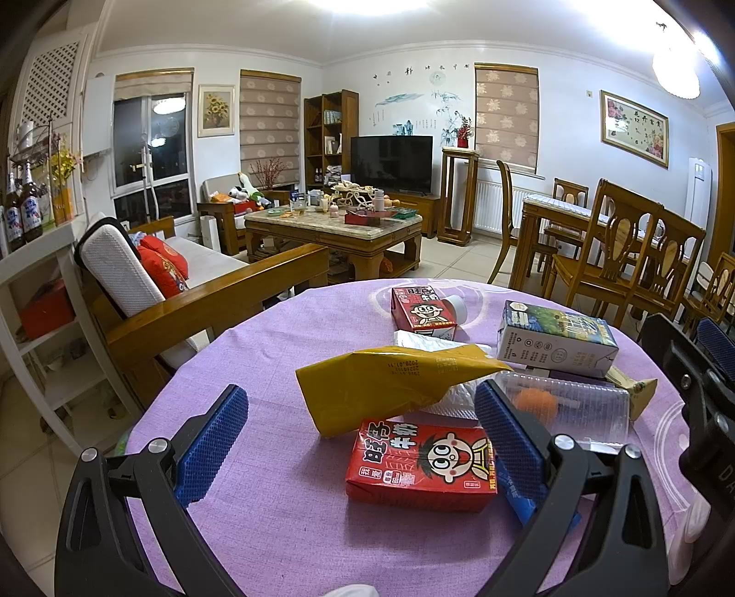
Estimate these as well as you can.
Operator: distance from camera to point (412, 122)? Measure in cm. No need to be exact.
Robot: Around 321 cm
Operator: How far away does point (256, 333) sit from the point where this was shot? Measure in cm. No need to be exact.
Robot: Around 32 cm
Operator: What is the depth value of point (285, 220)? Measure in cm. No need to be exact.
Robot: Around 207 cm
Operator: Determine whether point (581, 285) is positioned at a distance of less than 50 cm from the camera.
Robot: No
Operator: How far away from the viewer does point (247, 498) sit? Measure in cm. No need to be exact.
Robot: Around 15 cm
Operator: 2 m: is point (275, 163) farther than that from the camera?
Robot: Yes
